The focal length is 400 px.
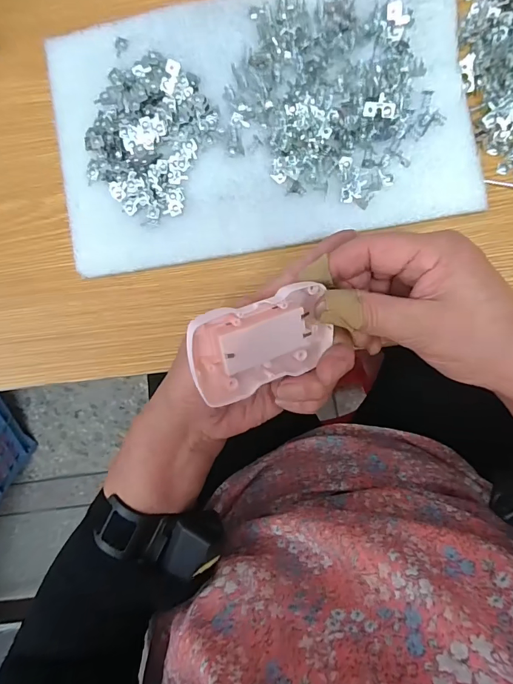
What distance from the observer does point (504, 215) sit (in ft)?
0.945

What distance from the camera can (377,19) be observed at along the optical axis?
0.280m

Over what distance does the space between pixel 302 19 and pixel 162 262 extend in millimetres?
201

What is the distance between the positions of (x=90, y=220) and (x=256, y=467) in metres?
0.265

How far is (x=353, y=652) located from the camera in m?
0.212

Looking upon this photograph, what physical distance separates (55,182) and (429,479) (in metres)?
0.398

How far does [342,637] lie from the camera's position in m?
0.220

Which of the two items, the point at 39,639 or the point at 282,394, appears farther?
the point at 39,639

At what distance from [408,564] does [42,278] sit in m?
0.334

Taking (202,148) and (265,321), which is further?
(202,148)

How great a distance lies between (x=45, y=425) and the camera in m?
1.196

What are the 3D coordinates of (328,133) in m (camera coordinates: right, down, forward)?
(0.051, -0.148, 0.284)

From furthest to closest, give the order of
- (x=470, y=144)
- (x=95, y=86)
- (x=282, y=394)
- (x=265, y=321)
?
1. (x=95, y=86)
2. (x=470, y=144)
3. (x=282, y=394)
4. (x=265, y=321)

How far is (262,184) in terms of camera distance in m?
0.299

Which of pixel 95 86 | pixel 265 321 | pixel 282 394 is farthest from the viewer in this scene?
pixel 95 86

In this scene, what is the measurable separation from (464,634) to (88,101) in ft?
1.369

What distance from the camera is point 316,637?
0.223 meters

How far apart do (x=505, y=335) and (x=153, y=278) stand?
0.800 ft

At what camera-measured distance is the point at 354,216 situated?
11.43 inches

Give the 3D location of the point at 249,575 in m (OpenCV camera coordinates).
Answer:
(-0.005, 0.156, 0.269)

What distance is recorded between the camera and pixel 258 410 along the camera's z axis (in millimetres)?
279

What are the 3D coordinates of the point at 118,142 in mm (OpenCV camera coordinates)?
(-104, -152, 306)

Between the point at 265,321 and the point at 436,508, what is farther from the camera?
the point at 436,508
